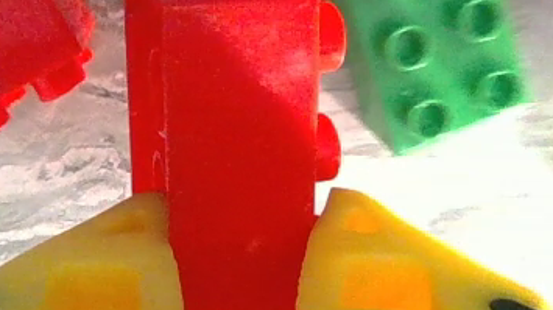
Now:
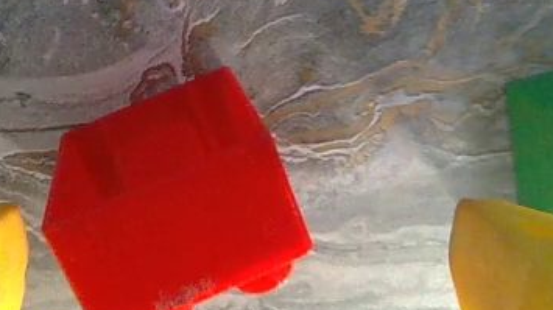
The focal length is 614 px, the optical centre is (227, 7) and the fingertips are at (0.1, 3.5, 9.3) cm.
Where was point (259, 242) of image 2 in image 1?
[38, 47]
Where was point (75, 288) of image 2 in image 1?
out of view
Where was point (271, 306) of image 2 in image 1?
[127, 155]
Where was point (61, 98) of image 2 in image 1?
out of view
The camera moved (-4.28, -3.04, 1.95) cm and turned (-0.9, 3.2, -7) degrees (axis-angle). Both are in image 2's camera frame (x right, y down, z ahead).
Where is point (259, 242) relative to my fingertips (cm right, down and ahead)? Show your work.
Match in image 1: (38, 47)
Lens distortion: small
Corrected for the turn = (38, 47) rotated by (0.9, -3.2, 7) degrees = (-3, 12)
Parallax in x = -3 - 259 = -262 px
Pixels from centre = -3 - 227 = -230 px
Depth = (focal length · move right - pixels from centre · move ahead) / parallax = (614 · (-4.28) - (-230) · 1.95) / (-262) = (-2627.92 - (-448.5)) / (-262) = -2179.42 / (-262) = 8.3 cm
Right of the camera = (x - centre x) · depth / focal length = (259 - 227) · 8.3 / 614 = 0.4 cm
Down from the camera = (y - centre y) · depth / focal length = (242 - 7) · 8.3 / 614 = 3.2 cm
Offset = (right, down, depth) - fingertips = (0.4, 3.2, 8.3) - (0.1, 3.5, 9.3) = (0.3, -0.3, -1.0) cm
Between the fingers? yes
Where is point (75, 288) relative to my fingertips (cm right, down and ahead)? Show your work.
Match in image 1: out of view, so can't triangulate
Depth by eye ≈ 7.9 cm
Right of the camera = (x - centre x) · depth / focal length = (75 - 227) · 7.9 / 614 = -2.0 cm
Down from the camera = (y - centre y) · depth / focal length = (288 - 7) · 7.9 / 614 = 3.6 cm
Offset = (right, down, depth) - fingertips = (-2.0, 3.6, 7.9) - (0.1, 3.5, 9.3) = (-2.1, 0.1, -1.4) cm
Between the fingers? maybe
